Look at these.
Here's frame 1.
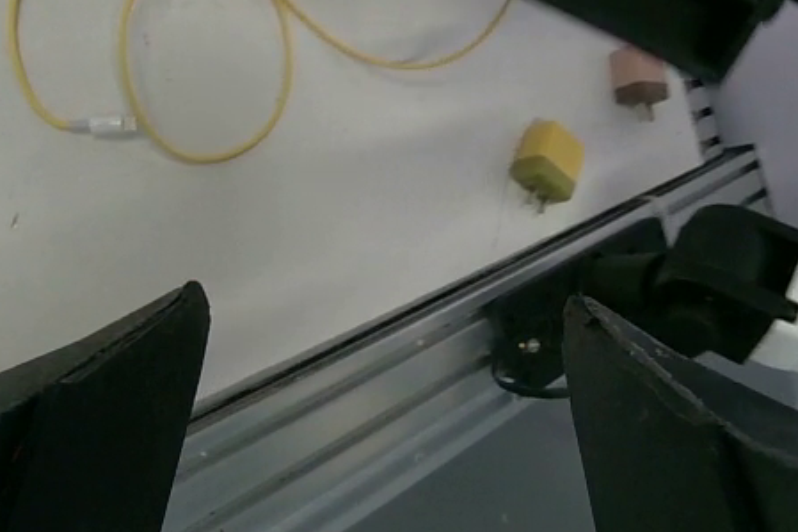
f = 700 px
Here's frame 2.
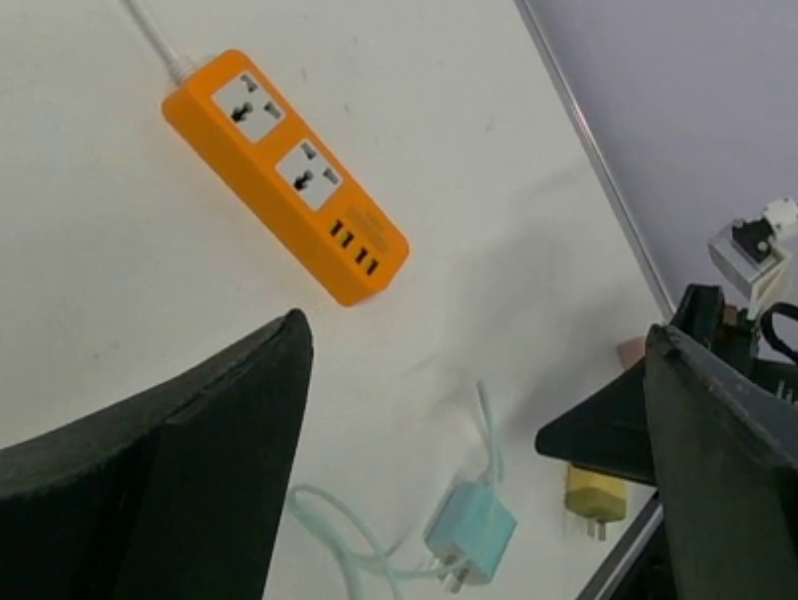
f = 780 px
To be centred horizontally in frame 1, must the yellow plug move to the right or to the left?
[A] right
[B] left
B

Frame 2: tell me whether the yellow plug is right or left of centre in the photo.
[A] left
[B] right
B

